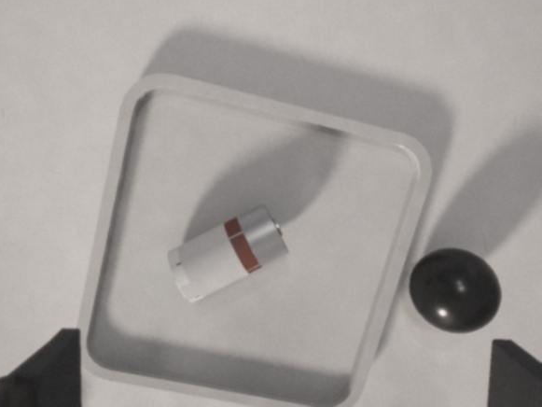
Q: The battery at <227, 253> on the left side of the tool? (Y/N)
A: Y
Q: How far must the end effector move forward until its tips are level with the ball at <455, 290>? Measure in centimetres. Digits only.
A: 7.9
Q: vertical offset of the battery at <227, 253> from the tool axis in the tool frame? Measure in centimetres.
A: up by 1.2
